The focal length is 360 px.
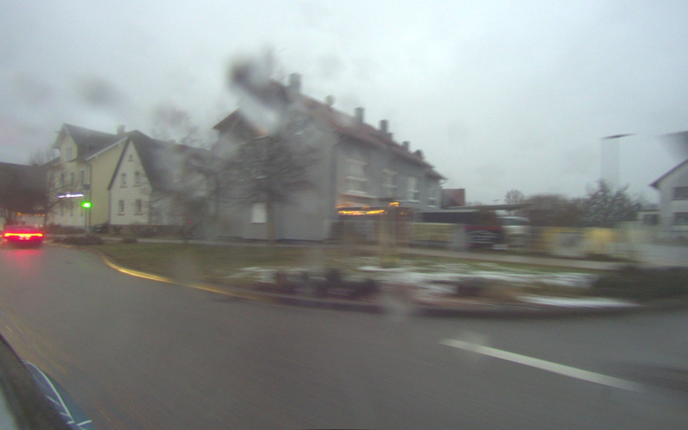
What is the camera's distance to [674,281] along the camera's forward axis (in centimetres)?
604

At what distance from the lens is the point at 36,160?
31043mm

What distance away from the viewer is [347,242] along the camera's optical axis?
19.6m

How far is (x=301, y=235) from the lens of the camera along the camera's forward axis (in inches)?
899

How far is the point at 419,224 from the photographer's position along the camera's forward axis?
55.8ft

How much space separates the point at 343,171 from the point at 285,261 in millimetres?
10897

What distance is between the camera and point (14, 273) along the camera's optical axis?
10.8m

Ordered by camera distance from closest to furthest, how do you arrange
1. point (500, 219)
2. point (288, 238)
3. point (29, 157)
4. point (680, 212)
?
point (500, 219) → point (288, 238) → point (29, 157) → point (680, 212)

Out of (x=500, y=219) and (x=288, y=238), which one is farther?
(x=288, y=238)

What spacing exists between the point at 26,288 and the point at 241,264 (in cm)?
513

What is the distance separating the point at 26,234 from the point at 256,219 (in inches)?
520

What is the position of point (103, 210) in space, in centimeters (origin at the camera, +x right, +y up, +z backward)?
(-2818, 43, -4272)

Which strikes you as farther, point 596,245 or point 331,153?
point 331,153

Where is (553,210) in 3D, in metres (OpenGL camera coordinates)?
(8.36, 0.13, -13.89)

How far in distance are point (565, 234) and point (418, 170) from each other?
19288 mm

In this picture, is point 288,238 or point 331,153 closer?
point 331,153

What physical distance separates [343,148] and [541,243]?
12.1m

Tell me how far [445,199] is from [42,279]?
5198cm

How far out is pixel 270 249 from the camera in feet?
50.6

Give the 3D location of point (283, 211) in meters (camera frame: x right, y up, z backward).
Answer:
(-3.66, 0.12, -23.79)

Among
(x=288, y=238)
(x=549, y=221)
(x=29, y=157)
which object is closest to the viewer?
(x=549, y=221)

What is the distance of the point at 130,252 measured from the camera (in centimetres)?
1713

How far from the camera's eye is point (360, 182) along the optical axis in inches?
948
